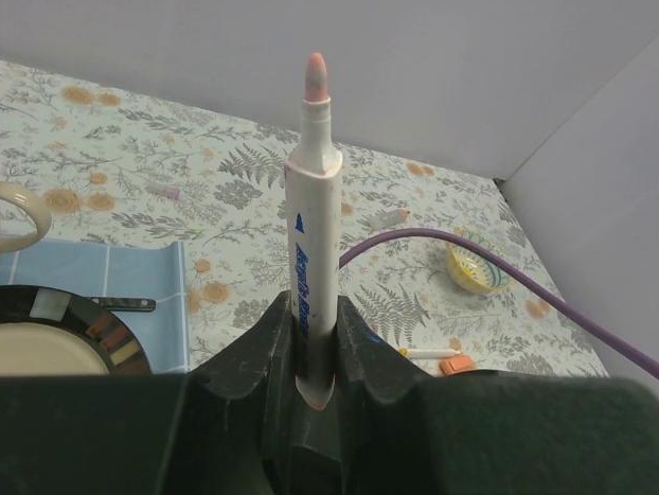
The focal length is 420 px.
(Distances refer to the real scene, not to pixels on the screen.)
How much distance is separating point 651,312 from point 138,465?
0.915 m

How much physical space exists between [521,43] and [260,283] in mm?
625

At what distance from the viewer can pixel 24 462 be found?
1.15 inches

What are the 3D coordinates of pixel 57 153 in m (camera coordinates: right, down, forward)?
(-0.339, -0.117, 0.506)

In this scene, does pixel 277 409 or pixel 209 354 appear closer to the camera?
pixel 277 409

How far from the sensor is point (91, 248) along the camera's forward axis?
447 millimetres

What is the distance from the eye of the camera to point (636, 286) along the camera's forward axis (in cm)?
75.7

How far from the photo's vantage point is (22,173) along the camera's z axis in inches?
18.42

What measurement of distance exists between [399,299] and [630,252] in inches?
19.00

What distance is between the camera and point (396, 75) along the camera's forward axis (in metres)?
0.735

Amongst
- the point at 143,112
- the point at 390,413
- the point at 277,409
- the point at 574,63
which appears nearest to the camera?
the point at 390,413

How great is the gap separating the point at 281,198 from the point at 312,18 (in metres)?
0.274

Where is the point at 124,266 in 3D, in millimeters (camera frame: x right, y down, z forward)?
(-226, 21, 451)

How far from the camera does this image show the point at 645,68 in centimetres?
79.1

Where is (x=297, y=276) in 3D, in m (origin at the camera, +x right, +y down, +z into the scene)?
(-0.008, 0.007, 0.103)

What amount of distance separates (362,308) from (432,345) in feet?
0.378

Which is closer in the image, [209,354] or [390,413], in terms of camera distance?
[390,413]

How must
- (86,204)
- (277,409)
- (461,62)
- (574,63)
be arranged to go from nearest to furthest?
(277,409) → (86,204) → (461,62) → (574,63)

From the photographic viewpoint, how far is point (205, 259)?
1.665ft

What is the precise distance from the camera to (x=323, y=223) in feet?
0.301

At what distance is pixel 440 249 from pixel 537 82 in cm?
39.4

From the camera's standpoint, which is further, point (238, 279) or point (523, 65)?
point (523, 65)

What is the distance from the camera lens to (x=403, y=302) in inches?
24.20
